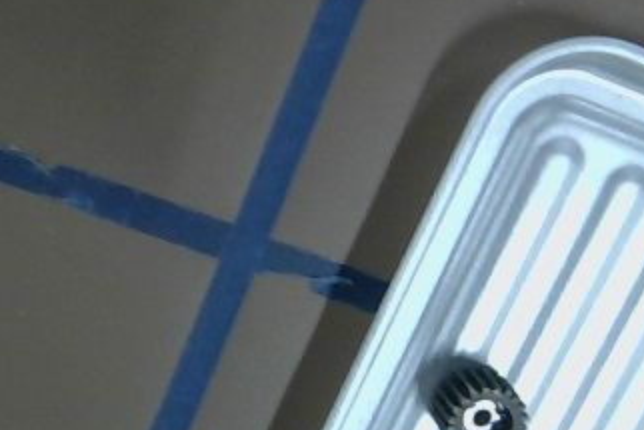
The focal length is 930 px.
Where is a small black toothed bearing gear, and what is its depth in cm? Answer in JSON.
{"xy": [477, 407], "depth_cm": 23.1}
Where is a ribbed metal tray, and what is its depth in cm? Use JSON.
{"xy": [623, 241], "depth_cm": 23.3}
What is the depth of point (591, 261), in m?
0.234
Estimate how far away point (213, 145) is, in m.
0.226
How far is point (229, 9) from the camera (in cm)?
21.9
